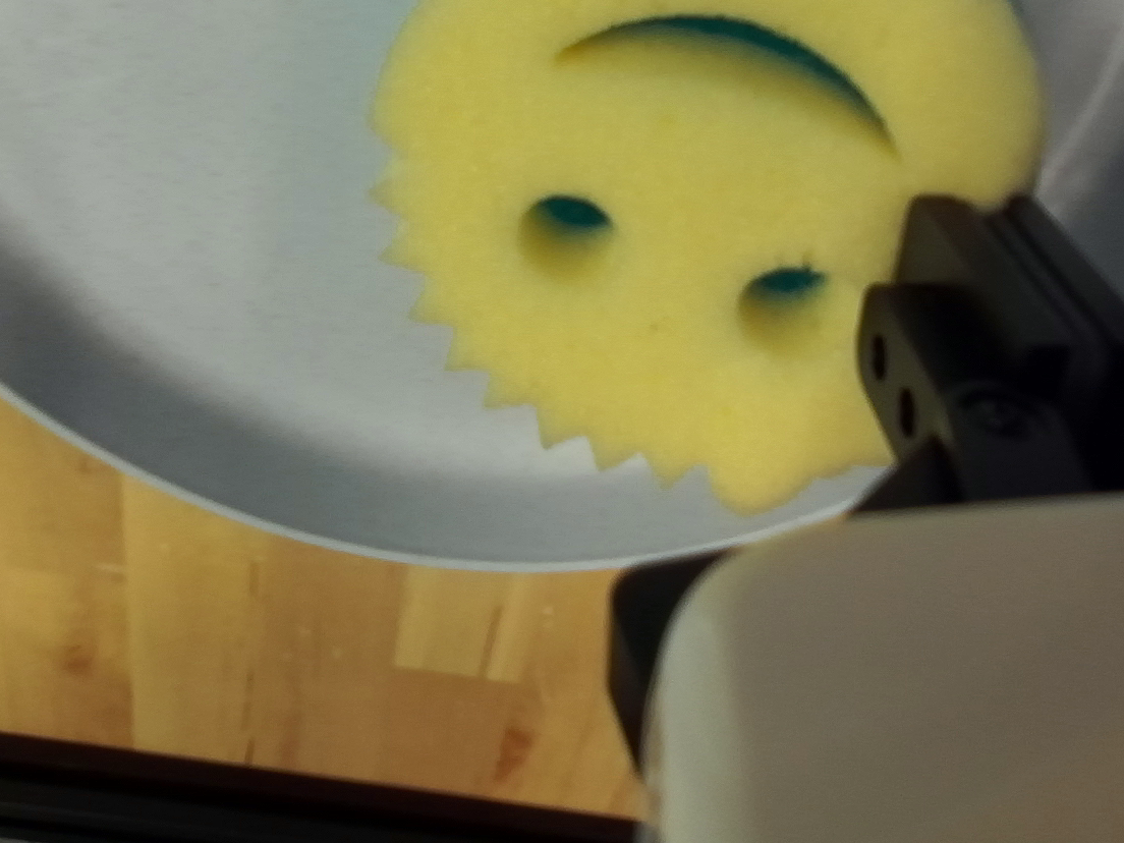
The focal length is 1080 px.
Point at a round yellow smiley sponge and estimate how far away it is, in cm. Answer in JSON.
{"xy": [709, 62], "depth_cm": 14.9}
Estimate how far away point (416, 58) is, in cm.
15.5
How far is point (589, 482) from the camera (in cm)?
24.0
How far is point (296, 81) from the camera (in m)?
0.195
